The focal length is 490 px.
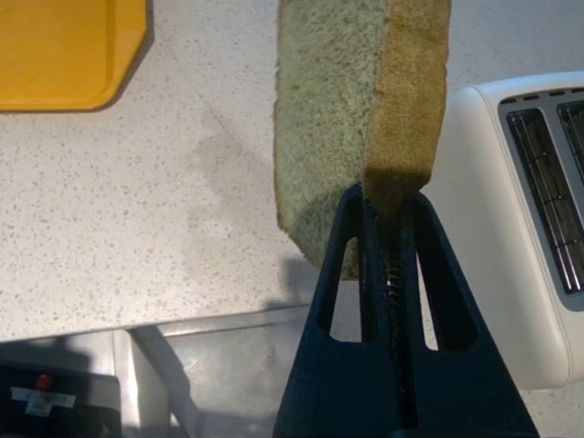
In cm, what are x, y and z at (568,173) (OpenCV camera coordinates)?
(18.4, -3.1, 31.1)

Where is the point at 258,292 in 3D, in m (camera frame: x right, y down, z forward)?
(-0.029, 0.064, 0.432)

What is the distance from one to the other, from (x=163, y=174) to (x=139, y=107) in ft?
0.22

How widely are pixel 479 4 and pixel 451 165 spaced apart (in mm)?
287

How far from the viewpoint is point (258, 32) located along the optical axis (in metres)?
0.49

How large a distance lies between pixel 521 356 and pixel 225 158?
0.30m

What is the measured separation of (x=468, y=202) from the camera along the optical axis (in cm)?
34.7

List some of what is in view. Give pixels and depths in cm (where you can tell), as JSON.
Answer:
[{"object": "white toaster", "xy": [491, 251], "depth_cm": 32.9}, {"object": "bread", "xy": [353, 84]}, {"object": "counter", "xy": [37, 236], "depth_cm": 41.9}]

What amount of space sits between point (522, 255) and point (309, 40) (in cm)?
21.1

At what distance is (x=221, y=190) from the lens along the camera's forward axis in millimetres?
449

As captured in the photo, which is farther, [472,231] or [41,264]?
[41,264]

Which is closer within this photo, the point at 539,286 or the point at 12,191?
the point at 539,286

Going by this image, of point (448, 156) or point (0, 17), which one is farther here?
point (0, 17)

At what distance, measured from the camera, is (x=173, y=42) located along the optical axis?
1.570 feet

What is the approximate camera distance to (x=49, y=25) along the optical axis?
1.521ft

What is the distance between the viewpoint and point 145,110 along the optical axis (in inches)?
18.01

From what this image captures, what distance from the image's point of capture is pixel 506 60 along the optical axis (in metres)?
0.53

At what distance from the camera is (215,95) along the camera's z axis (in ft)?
1.54
